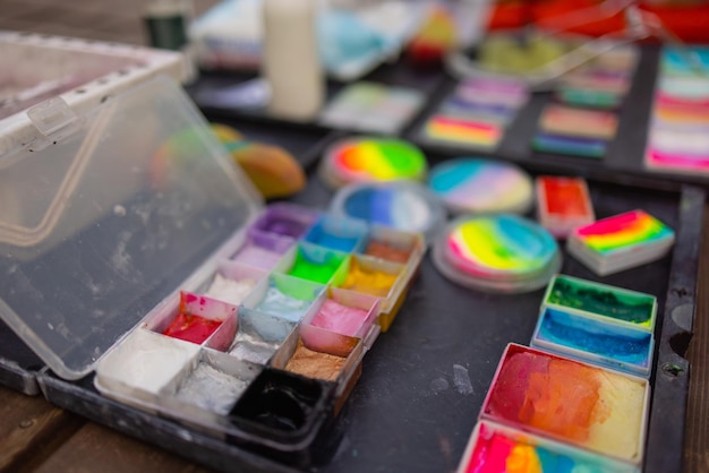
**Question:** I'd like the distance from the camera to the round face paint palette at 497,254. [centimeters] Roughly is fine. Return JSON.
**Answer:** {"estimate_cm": 44}

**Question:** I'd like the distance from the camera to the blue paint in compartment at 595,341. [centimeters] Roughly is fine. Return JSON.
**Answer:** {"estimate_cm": 39}

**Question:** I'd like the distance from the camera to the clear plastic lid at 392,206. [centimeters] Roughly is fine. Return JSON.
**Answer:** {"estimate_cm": 48}

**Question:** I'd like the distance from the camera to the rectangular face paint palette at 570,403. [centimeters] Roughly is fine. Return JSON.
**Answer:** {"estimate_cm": 36}

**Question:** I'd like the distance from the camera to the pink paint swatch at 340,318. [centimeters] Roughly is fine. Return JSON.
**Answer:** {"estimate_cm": 40}

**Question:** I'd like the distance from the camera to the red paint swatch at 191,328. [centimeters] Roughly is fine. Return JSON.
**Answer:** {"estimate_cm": 40}

